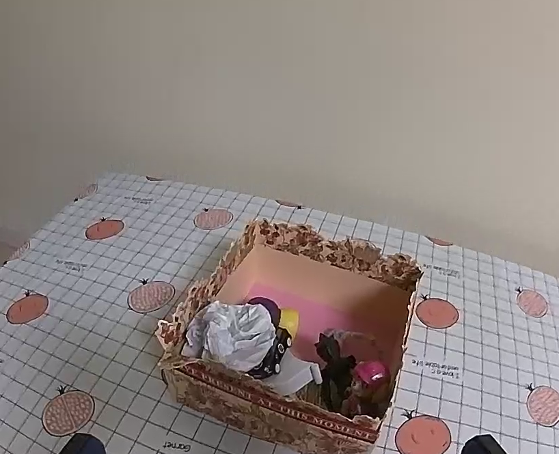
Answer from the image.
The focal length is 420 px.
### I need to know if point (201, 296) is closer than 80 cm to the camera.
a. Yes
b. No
a.

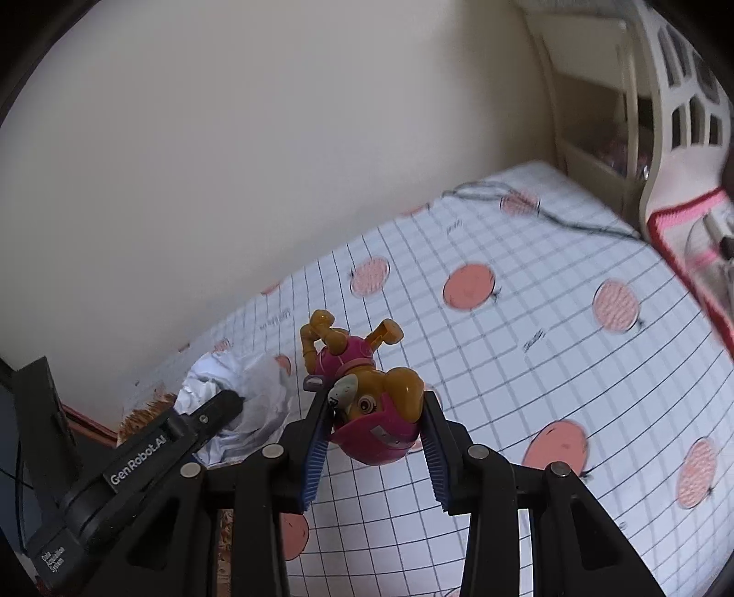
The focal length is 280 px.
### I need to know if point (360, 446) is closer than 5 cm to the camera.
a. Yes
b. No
b.

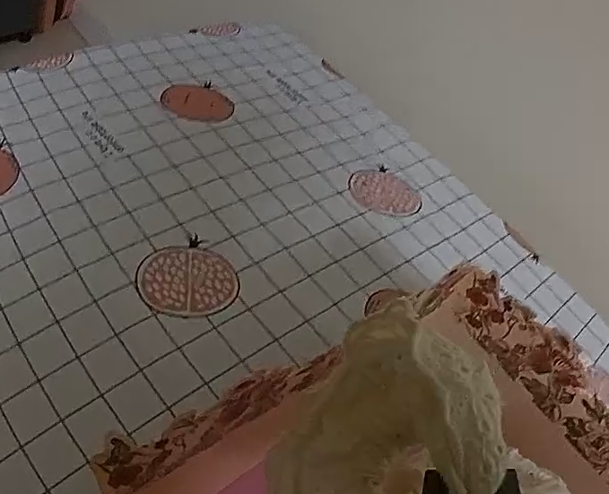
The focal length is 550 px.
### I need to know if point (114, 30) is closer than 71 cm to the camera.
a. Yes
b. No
b.

